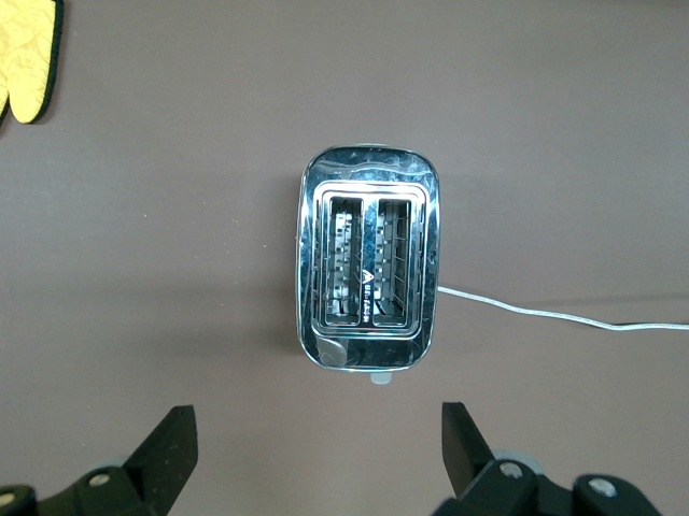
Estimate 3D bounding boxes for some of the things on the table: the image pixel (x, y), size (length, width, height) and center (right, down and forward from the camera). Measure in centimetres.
1. silver toaster: [368, 228], [24.4, 15.1, 18.2], [2.2, -0.3, 53.8] cm

